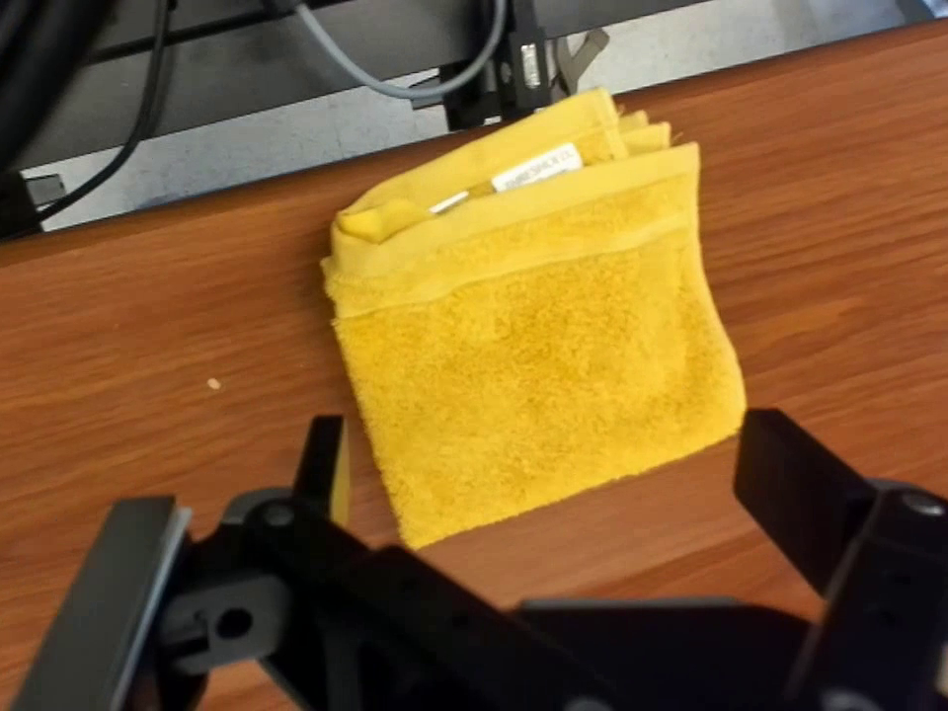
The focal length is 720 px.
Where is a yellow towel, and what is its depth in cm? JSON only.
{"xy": [543, 365], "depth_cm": 34.6}
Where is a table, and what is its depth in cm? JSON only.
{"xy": [46, 415], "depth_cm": 31.8}
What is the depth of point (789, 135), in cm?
35.6
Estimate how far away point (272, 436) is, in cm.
34.5
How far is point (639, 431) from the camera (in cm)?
35.9
